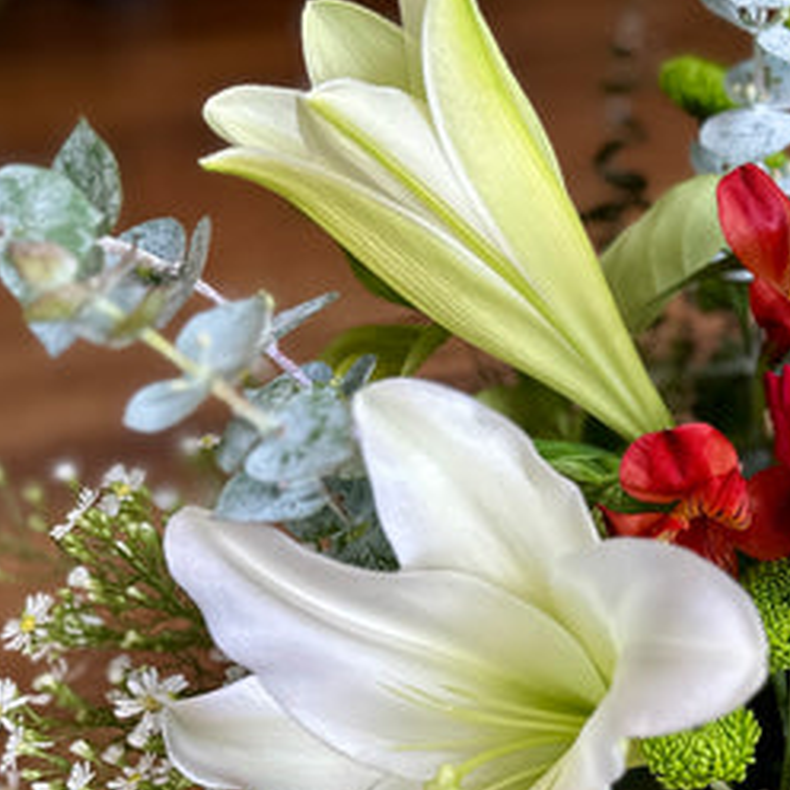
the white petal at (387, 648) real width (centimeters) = 4.0
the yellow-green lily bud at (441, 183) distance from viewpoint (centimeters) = 59.7
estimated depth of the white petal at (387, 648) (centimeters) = 58.7
